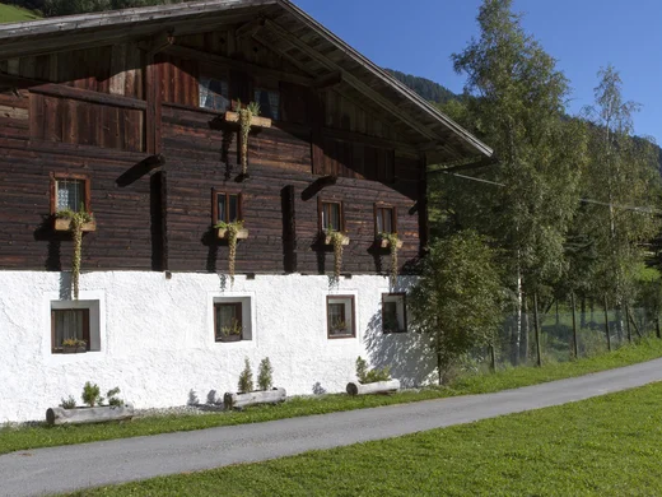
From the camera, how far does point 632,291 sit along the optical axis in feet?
106

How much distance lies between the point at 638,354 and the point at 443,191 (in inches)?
393

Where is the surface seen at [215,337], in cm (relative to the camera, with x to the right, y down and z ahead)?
(-270, 207, 1746)

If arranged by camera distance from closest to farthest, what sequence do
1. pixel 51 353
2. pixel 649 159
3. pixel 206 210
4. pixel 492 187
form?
pixel 51 353
pixel 206 210
pixel 492 187
pixel 649 159

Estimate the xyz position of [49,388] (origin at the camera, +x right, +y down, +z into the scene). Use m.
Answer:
(-5.51, 2.72, 14.63)

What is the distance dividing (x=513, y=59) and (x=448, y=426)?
1725cm

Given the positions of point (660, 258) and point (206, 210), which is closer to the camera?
point (206, 210)

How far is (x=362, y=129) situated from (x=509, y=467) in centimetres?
1303

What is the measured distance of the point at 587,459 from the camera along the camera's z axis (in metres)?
10.0

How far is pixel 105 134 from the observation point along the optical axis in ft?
52.9

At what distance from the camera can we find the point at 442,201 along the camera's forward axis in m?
36.4

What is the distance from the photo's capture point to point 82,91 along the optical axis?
15795 mm

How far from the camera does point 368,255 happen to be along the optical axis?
67.6 ft

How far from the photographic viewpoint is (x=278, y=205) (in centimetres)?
1891

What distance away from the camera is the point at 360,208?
2066 cm

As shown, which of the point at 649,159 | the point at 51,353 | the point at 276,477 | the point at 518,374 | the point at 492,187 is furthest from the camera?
the point at 649,159

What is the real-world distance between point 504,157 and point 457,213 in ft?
12.9

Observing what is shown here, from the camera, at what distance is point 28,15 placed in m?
71.7

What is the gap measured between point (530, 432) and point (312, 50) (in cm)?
1150

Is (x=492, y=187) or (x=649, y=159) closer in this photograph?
(x=492, y=187)

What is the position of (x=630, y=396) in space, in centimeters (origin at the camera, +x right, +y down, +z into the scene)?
(679, 336, 1665)

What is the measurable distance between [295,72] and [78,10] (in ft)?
180

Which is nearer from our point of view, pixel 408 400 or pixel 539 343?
pixel 408 400
